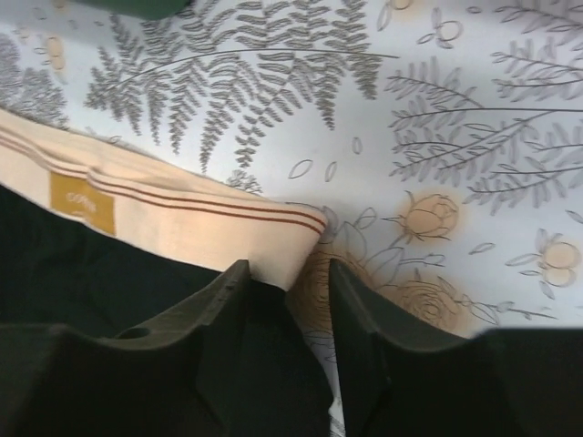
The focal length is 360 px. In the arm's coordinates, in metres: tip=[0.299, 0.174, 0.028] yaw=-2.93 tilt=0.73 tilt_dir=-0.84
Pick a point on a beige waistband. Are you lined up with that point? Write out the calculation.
Beige waistband: at (173, 213)
Spot straight below the gripper: (291, 265)
Gap right in the image ~ -0.064 m
Gap up in the image ~ 0.016 m
Image right, in the arm's axes = (cos(yaw), sin(yaw)) = (cos(-2.93), sin(-2.93)) = (-0.978, -0.210)
Image up, in the arm's axes = (-sin(yaw), cos(yaw)) = (0.210, -0.978)
Move = gap right * image right + gap up * image up = -0.064 * (-0.978, -0.210) + 0.016 * (0.210, -0.978) = (0.066, -0.002) m
Goal = tip + move = (0.299, 0.174) + (0.066, -0.002) = (0.365, 0.172) m
Length of the move = sqrt(0.066**2 + (-0.002)**2) = 0.066 m
Lined up (within 0.02 m)? 0.066 >= 0.02, so no
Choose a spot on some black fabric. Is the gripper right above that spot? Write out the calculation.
Black fabric: at (66, 273)
Spot straight below the gripper: (291, 265)
Gap right in the image ~ -0.161 m
Gap up in the image ~ -0.033 m
Image right, in the arm's axes = (cos(yaw), sin(yaw)) = (cos(-2.93), sin(-2.93)) = (-0.978, -0.210)
Image up, in the arm's axes = (-sin(yaw), cos(yaw)) = (0.210, -0.978)
Move = gap right * image right + gap up * image up = -0.161 * (-0.978, -0.210) + (-0.033) * (0.210, -0.978) = (0.151, 0.066) m
Goal = tip + move = (0.299, 0.174) + (0.151, 0.066) = (0.450, 0.240) m
Length of the move = sqrt(0.151**2 + 0.066**2) = 0.165 m
Lined up (within 0.02 m)? 0.165 >= 0.02, so no
